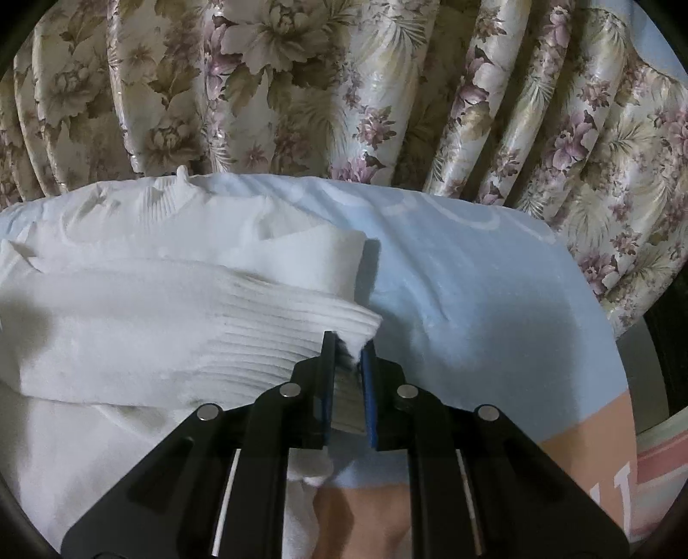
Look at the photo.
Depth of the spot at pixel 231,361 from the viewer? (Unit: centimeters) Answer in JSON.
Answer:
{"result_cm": 10.4}
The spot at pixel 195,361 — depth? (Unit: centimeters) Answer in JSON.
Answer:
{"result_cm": 10.4}
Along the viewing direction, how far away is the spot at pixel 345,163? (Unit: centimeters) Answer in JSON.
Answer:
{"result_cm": 37.7}
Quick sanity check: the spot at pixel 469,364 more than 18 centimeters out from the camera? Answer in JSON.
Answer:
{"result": false}
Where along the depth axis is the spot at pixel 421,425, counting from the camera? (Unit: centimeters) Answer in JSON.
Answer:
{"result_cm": 6.3}
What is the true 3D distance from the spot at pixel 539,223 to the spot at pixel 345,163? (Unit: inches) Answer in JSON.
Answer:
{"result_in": 11.4}
